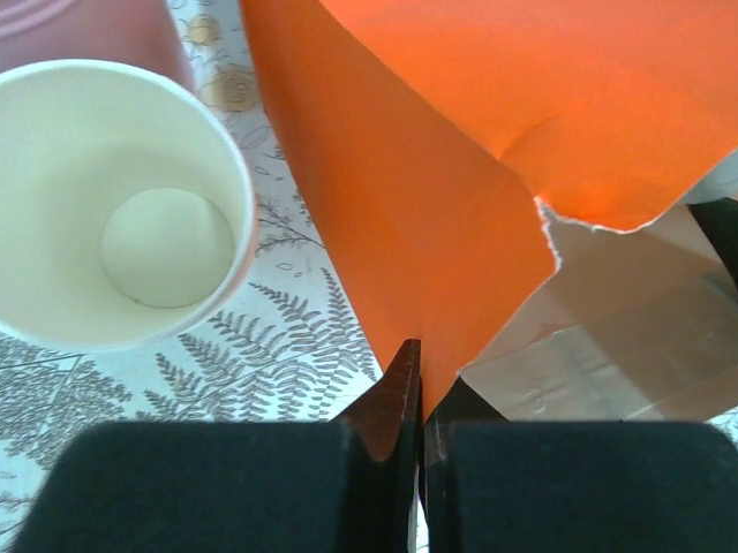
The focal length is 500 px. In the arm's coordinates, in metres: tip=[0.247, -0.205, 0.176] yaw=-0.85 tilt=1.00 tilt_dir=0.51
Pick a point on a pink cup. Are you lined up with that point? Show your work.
Pink cup: pixel (0, 33)
Going straight down, the gripper lands at: (345, 334)
Error right in the picture: about -0.124 m
Error up in the picture: about 0.092 m
Picture right, in the arm's axes = (cos(yaw), sin(yaw)) = (cos(-0.85), sin(-0.85)) = (0.660, -0.751)
Picture up, in the arm's axes = (-sin(yaw), cos(yaw)) = (0.751, 0.660)
Move = error right * picture right + error up * picture up = -0.124 * (0.660, -0.751) + 0.092 * (0.751, 0.660) = (-0.013, 0.154) m
Target = tip + move = (0.247, -0.205) + (-0.013, 0.154) = (0.234, -0.051) m
Length of the move = sqrt((-0.013)^2 + 0.154^2) = 0.155 m
Lined up (within 0.02 m)? 0.155 >= 0.02, so no
